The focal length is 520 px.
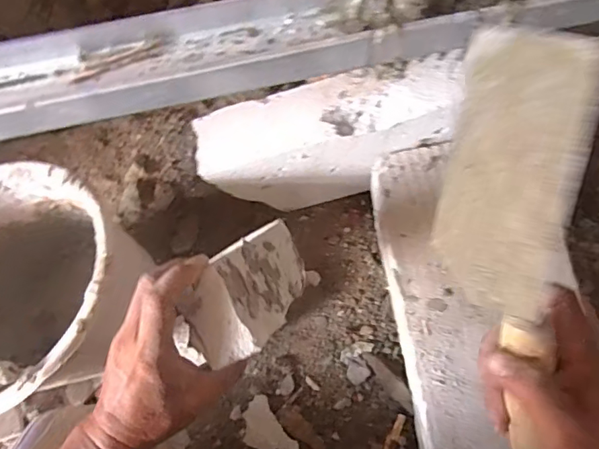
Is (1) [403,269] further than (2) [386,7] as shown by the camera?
Yes

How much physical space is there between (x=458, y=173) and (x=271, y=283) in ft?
0.699

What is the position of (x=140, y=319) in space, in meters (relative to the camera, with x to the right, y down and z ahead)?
(-0.108, 0.066, 0.361)

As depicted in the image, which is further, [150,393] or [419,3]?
[419,3]

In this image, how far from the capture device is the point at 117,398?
371mm

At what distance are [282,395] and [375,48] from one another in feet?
1.510

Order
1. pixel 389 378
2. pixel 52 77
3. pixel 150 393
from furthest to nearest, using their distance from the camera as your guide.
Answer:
pixel 389 378
pixel 52 77
pixel 150 393

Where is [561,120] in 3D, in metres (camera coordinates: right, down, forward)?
(0.114, -0.045, 0.219)

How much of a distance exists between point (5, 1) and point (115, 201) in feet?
1.400

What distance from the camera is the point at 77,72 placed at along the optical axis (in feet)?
1.540

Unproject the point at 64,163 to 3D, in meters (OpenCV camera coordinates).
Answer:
(-0.345, -0.088, 0.793)

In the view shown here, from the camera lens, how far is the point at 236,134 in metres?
0.582

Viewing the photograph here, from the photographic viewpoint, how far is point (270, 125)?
1.891 feet

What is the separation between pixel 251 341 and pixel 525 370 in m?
0.190

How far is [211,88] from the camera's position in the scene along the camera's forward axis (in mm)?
444

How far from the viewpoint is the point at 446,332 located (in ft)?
1.806

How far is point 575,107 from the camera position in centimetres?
21.3

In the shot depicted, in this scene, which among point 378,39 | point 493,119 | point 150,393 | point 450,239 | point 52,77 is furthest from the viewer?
point 52,77

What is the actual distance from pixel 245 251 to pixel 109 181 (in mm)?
408

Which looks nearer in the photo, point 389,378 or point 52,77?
point 52,77

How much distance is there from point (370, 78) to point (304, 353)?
0.368 metres

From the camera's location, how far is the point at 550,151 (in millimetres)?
226

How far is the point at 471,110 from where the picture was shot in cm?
27.4
